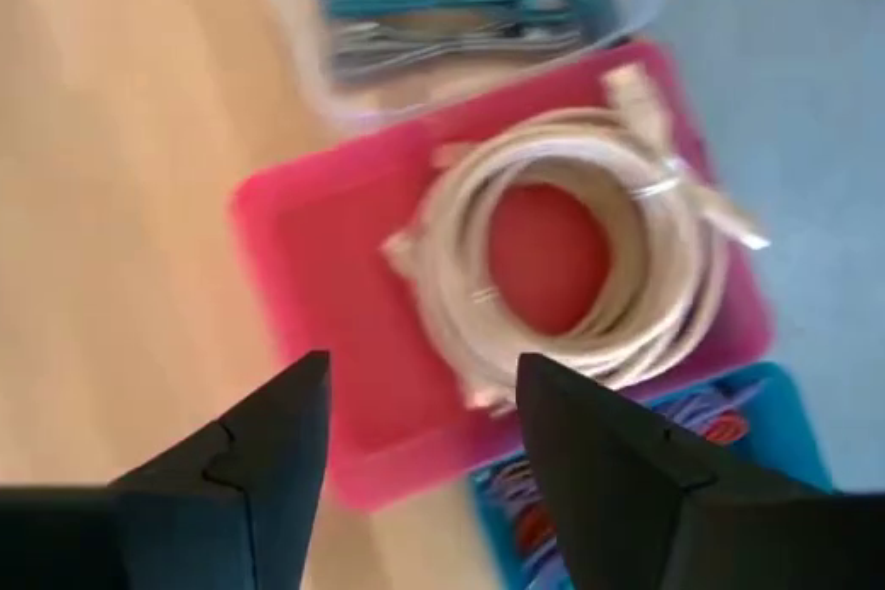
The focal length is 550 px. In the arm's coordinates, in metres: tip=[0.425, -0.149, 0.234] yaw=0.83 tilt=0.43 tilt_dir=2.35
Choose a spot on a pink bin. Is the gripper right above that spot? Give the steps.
Pink bin: at (320, 208)
Going straight down, the gripper lands at: (384, 335)
Offset right in the image ~ -0.040 m
Offset up in the image ~ 0.081 m
Image right, in the arm's axes = (cos(yaw), sin(yaw)) = (cos(0.83), sin(0.83)) = (0.675, 0.738)
Image up, in the arm's axes = (-sin(yaw), cos(yaw)) = (-0.738, 0.675)
Move = offset right * image right + offset up * image up = -0.040 * (0.675, 0.738) + 0.081 * (-0.738, 0.675) = (-0.087, 0.025) m
Goal = tip + move = (0.425, -0.149) + (-0.087, 0.025) = (0.338, -0.124) m
Distance to move = sqrt((-0.087)**2 + 0.025**2) = 0.091 m
Lined up (within 0.02 m)? 0.091 >= 0.02, so no
